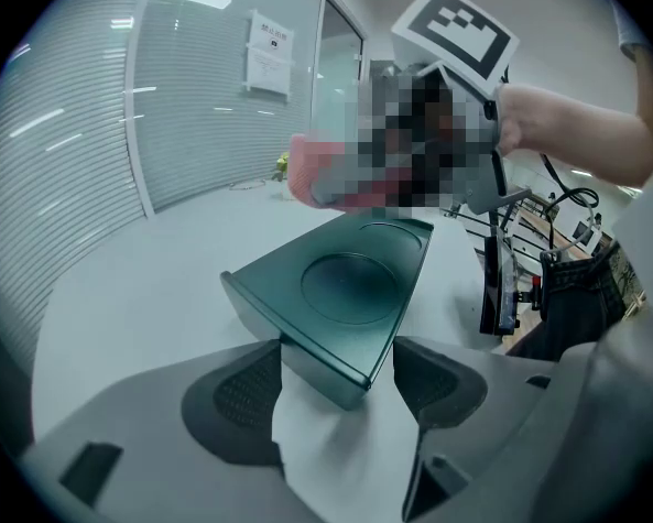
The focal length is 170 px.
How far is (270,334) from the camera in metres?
0.11

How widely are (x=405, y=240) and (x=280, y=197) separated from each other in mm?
480

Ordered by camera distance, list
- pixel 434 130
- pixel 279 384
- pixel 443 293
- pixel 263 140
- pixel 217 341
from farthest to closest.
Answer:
pixel 263 140 → pixel 443 293 → pixel 217 341 → pixel 434 130 → pixel 279 384

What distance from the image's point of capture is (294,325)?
9.9 centimetres

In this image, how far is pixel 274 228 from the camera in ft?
1.16

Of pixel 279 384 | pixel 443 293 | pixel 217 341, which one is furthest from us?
pixel 443 293

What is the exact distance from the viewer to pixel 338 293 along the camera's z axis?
0.403ft

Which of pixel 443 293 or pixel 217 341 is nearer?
pixel 217 341

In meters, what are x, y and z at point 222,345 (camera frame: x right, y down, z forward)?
(-0.109, 0.087, 0.149)

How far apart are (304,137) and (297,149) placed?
12 millimetres

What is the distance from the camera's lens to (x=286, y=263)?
0.491ft

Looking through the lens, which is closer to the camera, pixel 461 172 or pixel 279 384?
pixel 279 384

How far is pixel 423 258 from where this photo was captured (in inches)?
6.23

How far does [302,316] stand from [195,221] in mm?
465

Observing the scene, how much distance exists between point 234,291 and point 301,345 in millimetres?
70

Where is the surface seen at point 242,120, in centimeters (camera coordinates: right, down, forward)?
(-41.3, -67.6, 61.2)

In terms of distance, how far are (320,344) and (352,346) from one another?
1.8 cm

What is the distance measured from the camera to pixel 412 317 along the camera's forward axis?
0.18 metres

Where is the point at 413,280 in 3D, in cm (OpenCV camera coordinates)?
(7.5, 1.6, 13.2)

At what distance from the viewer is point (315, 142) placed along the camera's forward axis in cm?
12.4

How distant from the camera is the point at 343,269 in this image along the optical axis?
0.476 ft

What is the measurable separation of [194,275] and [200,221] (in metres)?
0.24
